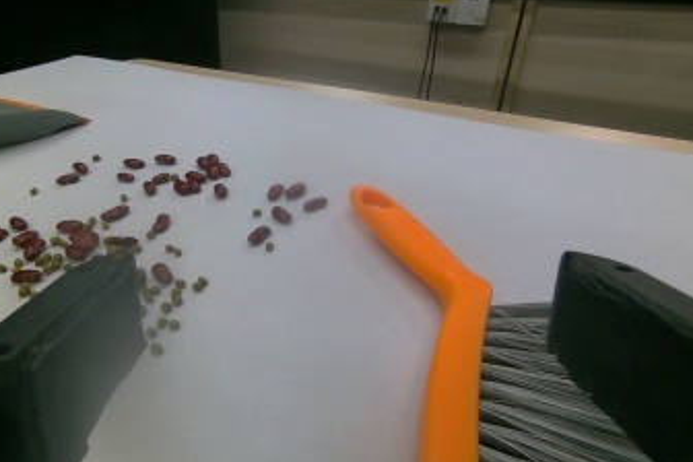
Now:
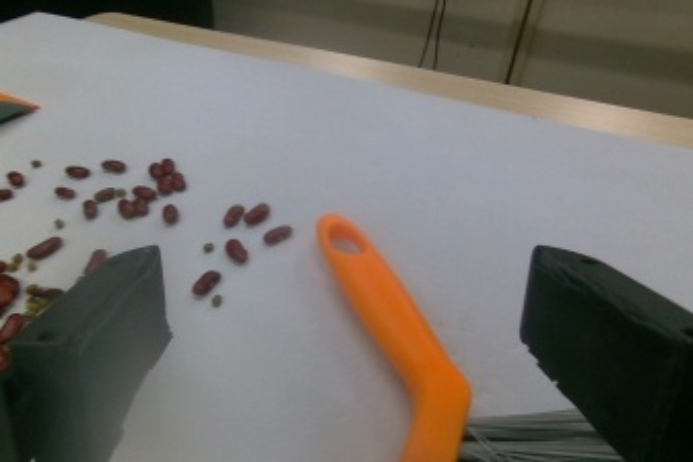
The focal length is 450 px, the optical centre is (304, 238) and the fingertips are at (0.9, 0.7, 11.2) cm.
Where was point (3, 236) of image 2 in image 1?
[76, 206]
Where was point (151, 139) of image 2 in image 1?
[194, 142]
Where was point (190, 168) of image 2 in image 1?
[232, 161]
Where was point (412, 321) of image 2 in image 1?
[438, 251]
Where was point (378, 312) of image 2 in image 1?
[409, 246]
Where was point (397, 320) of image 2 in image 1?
[425, 251]
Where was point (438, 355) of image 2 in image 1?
[463, 270]
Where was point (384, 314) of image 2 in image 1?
[415, 247]
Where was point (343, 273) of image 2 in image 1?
[376, 222]
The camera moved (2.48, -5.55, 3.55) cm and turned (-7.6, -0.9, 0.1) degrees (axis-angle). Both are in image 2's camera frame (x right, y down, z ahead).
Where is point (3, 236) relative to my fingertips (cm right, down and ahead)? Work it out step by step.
Match in image 1: (76, 206)
Lens distortion: small
With the camera's turn undone = (76, 206) rotated by (7.6, 0.9, -0.1) degrees = (81, 146)
Parallax in y = 146 - 236 = -90 px
Pixels from centre = 146 - 238 = -92 px
Depth = (focal length · move down - pixels from centre · move ahead) / parallax = (450 · (-5.55) - (-92) · 3.55) / (-90) = (-2497.5 - (-326.6)) / (-90) = -2170.9 / (-90) = 24.1 cm
Right of the camera ≈ -16.3 cm
Down from the camera ≈ -0.1 cm
Offset = (right, down, depth) - fingertips = (-16.3, -0.1, 24.1) - (0.9, 0.7, 11.2) = (-17.2, -0.8, 12.9) cm
Would the fingertips close on that exact spot? no
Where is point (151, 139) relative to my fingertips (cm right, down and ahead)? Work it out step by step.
Match in image 1: (194, 142)
Lens distortion: small
With the camera's turn undone = (194, 142) rotated by (7.6, 0.9, -0.1) degrees = (197, 78)
Parallax in y = 78 - 139 = -61 px
Pixels from centre = 78 - 238 = -160 px
Depth = (focal length · move down - pixels from centre · move ahead) / parallax = (450 · (-5.55) - (-160) · 3.55) / (-61) = (-2497.5 - (-568)) / (-61) = -1929.5 / (-61) = 31.6 cm
Right of the camera = (x - centre x) · depth / focal length = (151 - 304) · 31.6 / 450 = -10.7 cm
Down from the camera = (y - centre y) · depth / focal length = (139 - 238) · 31.6 / 450 = -7.0 cm
Offset = (right, down, depth) - fingertips = (-10.7, -7.0, 31.6) - (0.9, 0.7, 11.2) = (-11.6, -7.7, 20.4) cm
Would the fingertips close on that exact spot? no
